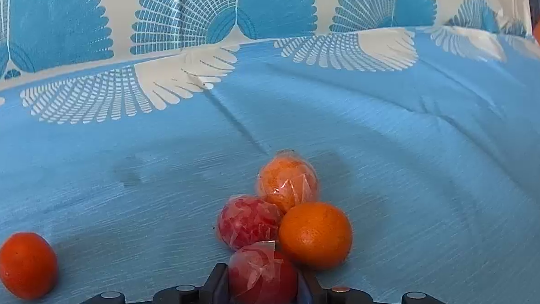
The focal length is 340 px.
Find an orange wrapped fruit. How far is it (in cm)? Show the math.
Pixel: (288, 180)
Endpoints: (273, 204), (307, 162)
Size in pixels = √((307 - 273)² + (204 - 162)²) = 54 px
Actual size ≈ 3.0 cm
Depth = focal length · actual size / size in pixels = 340 · 3.0 / 54 = 18.9 cm
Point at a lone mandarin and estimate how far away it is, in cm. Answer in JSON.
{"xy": [27, 264], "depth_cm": 13.8}
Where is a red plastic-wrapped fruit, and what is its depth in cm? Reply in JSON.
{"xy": [263, 276], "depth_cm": 12.6}
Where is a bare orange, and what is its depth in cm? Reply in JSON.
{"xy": [315, 235], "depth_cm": 15.5}
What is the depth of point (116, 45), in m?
0.361
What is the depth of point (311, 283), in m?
0.115
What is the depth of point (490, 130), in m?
0.286
